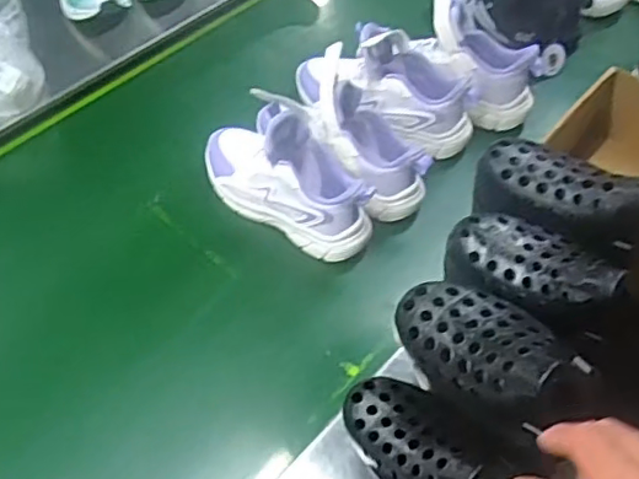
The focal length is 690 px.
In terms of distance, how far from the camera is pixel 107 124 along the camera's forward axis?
2.964 ft

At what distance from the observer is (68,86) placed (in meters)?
0.937

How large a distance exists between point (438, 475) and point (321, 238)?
1.167 feet

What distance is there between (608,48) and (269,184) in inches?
26.95

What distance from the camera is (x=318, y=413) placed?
69.6 cm

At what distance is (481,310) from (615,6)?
2.636 feet

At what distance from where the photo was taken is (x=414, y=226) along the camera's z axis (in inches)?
33.14

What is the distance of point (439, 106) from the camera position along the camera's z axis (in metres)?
0.859

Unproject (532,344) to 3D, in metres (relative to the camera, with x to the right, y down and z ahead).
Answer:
(0.141, 0.070, 0.463)

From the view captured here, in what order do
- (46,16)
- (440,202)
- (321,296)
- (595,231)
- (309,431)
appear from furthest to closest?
(46,16)
(440,202)
(321,296)
(309,431)
(595,231)

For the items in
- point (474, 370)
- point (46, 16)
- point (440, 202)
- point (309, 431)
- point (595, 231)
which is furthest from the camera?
point (46, 16)

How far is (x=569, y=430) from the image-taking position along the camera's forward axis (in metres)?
0.383

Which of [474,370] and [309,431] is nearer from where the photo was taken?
[474,370]

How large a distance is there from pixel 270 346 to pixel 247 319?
0.134ft

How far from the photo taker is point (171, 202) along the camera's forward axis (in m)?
0.833

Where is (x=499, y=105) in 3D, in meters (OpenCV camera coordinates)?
(0.236, -0.177, 0.916)

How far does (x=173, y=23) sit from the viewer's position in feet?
3.385

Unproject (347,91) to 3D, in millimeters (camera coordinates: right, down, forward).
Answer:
(32, -172, 802)

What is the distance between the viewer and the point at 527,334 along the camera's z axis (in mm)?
477

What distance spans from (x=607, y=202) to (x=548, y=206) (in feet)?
0.157

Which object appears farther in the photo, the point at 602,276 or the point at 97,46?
the point at 97,46

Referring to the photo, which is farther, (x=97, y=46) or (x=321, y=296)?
(x=97, y=46)

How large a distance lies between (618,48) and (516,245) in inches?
29.34
